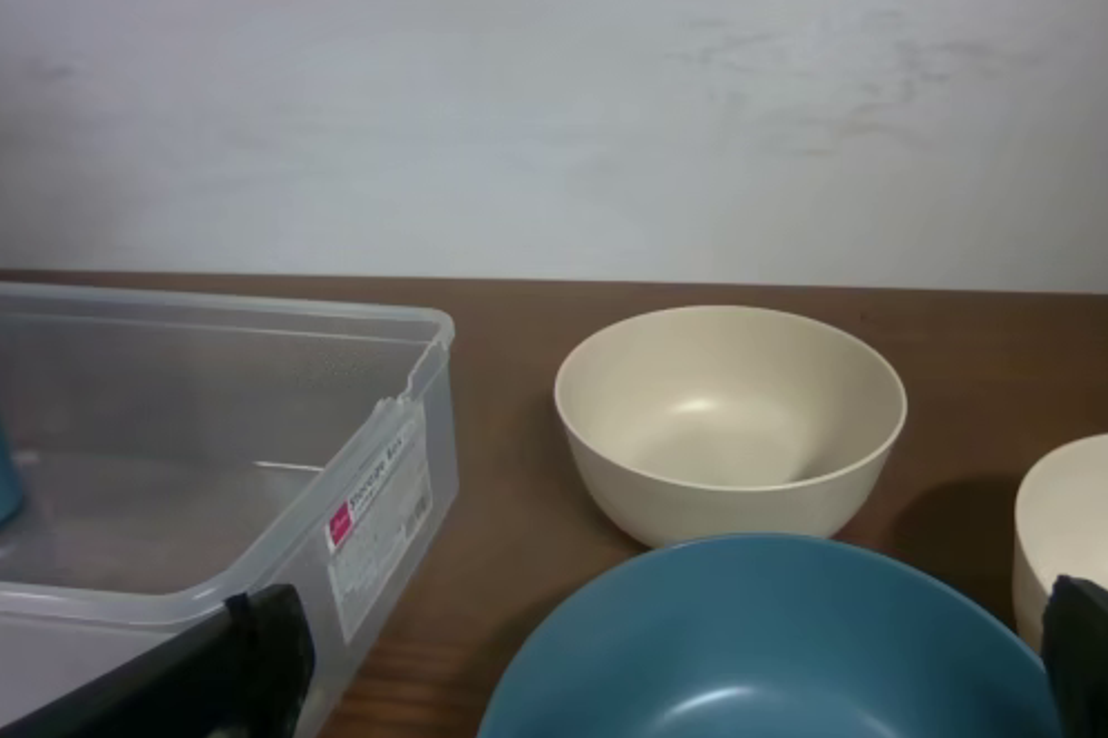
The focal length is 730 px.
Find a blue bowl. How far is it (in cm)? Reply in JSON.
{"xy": [761, 647], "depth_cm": 26.4}
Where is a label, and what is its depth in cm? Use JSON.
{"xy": [380, 518], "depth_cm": 28.4}
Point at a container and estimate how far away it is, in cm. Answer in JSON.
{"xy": [226, 424], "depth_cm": 38.9}
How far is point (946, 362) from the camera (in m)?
0.512
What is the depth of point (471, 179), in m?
0.605
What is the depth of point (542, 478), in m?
0.398
